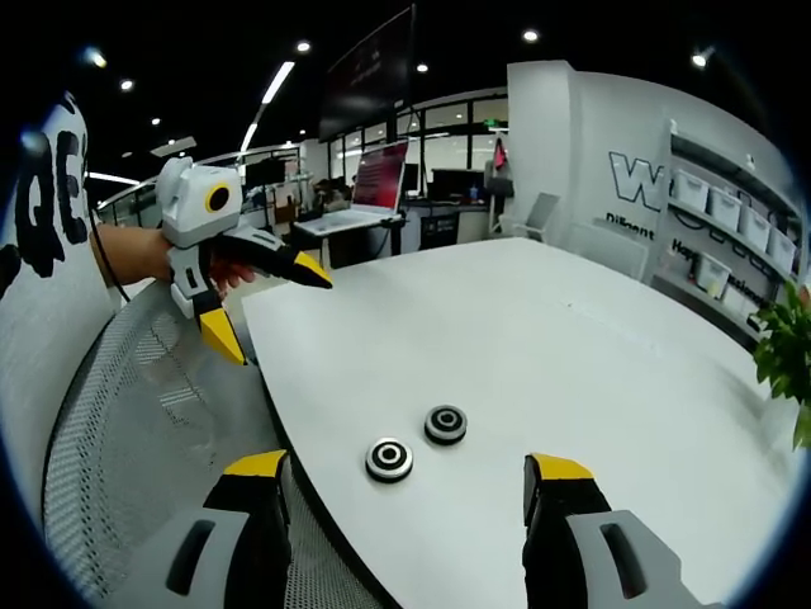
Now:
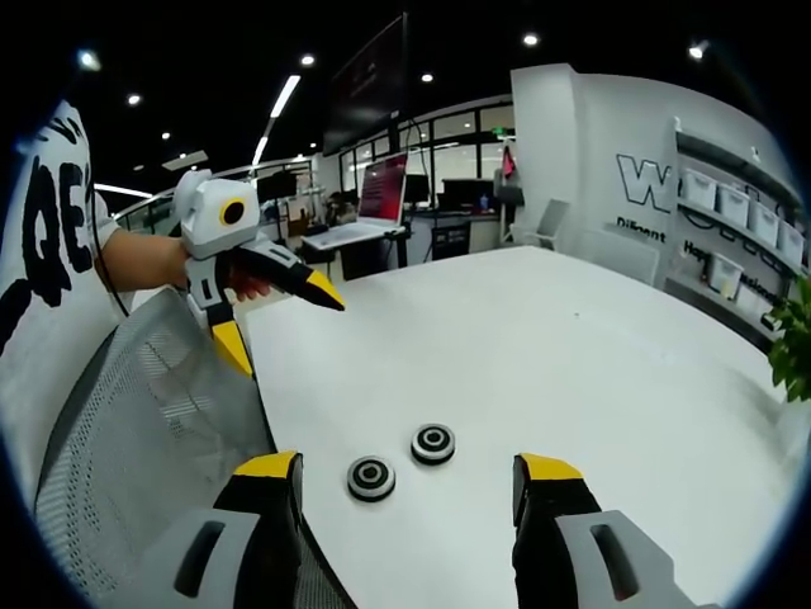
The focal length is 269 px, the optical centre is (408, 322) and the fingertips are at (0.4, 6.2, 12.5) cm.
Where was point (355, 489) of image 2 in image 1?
[374, 470]
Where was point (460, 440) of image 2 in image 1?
[470, 422]
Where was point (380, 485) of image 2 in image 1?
[399, 466]
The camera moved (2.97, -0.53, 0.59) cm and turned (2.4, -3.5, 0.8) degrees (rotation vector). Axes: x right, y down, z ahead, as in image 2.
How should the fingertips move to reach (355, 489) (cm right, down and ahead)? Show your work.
Same point in image 1: (374, 470)
Lens distortion: too large to triangulate
Estimated depth ≈ 19.1 cm
Right of the camera ≈ -4.4 cm
Down from the camera ≈ 13.9 cm
Offset = (right, down, depth) − fingertips = (-4.4, 13.9, 19.1) − (0.4, 6.2, 12.5) = (-4.8, 7.7, 6.6) cm
Between the fingers? no
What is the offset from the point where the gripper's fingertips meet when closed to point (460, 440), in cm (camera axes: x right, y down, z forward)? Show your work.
Same point in image 1: (470, 422)
Lens distortion: small
With the camera's turn undone = (470, 422) rotated by (-2.4, 3.5, -0.8) degrees = (490, 436)
Parallax in x = 490 − 460 = 30 px
Pixels from centre = 490 − 408 = 82 px
Depth = (focal length × move right − pixels from centre × move ahead) ÷ parallax = (269 × 2.97 − 82 × 0.59) ÷ 30 = (798.93 − 48.38) ÷ 30 = 750.55 ÷ 30 = 25.0 cm
Right of the camera ≈ 5.3 cm
Down from the camera ≈ 12.0 cm
Offset = (right, down, depth) − fingertips = (5.3, 12.0, 25.0) − (0.4, 6.2, 12.5) = (4.9, 5.8, 12.5) cm
Between the fingers? no
